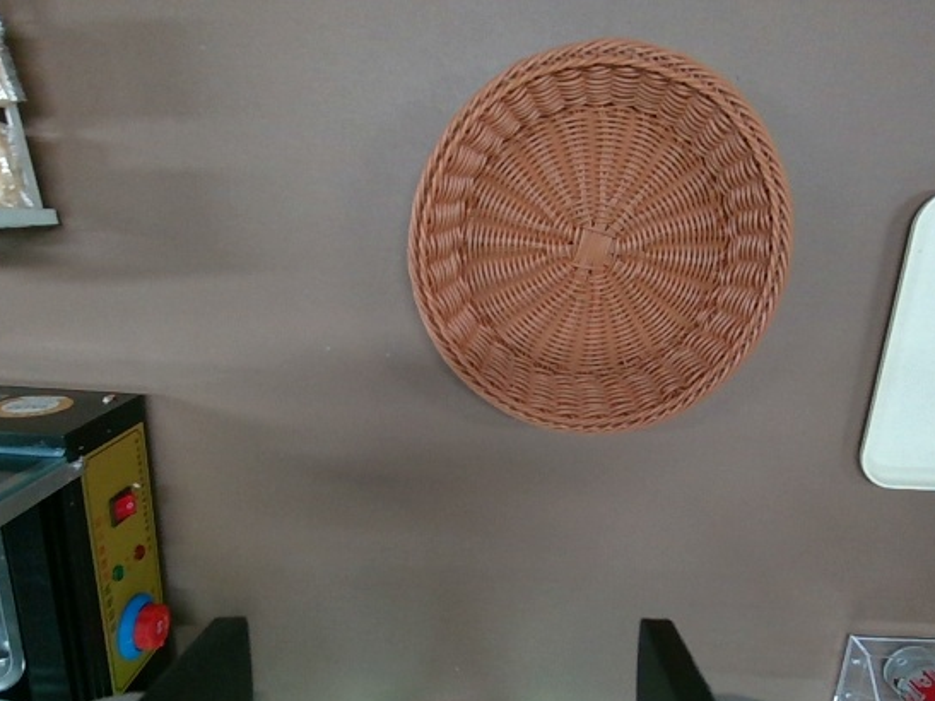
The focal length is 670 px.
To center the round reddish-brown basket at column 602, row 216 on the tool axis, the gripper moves 0.099 meters right and 0.151 meters up.
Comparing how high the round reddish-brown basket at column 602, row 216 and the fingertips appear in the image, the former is higher.
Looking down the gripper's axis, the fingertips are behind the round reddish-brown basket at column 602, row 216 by 0.407 meters.
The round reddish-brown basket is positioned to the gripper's right.
